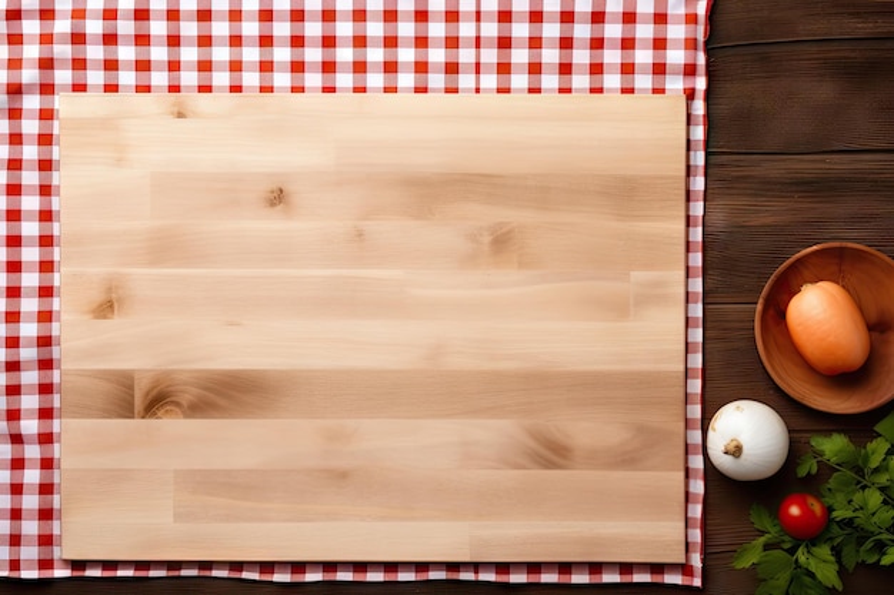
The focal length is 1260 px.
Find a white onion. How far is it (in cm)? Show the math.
Pixel: (747, 440)
Edge pixels: (711, 421), (784, 461)
Size in pixels = √((784 − 711)² + (461 − 421)²) = 83 px
Physical size ≈ 6.2 cm
Distance from the camera = focal length × physical size / size in pixels = 1260 × 6.2 / 83 = 94.1 cm
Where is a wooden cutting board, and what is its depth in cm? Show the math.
Pixel: (373, 326)
Edge pixels: (64, 326), (681, 330)
Size in pixels = √((681 − 64)² + (330 − 326)²) = 617 px
Physical size ≈ 46.3 cm
Distance from the camera = focal length × physical size / size in pixels = 1260 × 46.3 / 617 = 94.6 cm
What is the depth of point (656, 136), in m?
0.94
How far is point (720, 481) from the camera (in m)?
0.97
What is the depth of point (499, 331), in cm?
94.2
